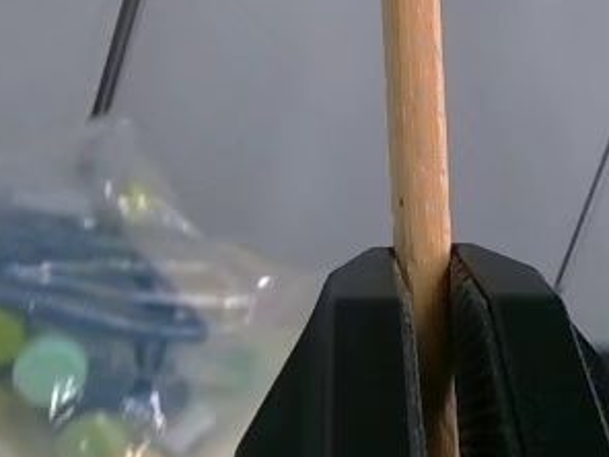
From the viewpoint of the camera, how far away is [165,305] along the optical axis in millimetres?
481

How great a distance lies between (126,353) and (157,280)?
8.1 centimetres

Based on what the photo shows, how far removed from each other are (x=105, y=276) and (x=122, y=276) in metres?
0.011

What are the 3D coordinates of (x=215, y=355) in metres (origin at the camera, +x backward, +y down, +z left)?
(-0.484, 0.075, 0.052)

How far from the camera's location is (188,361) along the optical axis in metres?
0.459

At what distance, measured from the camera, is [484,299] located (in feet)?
0.256

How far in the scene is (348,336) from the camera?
72 millimetres

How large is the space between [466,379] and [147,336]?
0.384 meters

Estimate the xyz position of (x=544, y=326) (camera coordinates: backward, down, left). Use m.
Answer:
(-0.073, 0.009, -0.022)

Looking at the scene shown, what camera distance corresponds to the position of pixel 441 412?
3.48 inches

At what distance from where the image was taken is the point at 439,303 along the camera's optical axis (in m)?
0.090

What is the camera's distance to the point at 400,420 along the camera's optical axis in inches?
2.49

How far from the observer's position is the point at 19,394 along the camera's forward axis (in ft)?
1.312

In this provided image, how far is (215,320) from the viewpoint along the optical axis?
19.66 inches

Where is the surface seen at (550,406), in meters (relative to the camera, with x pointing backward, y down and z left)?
(-0.065, 0.014, -0.020)
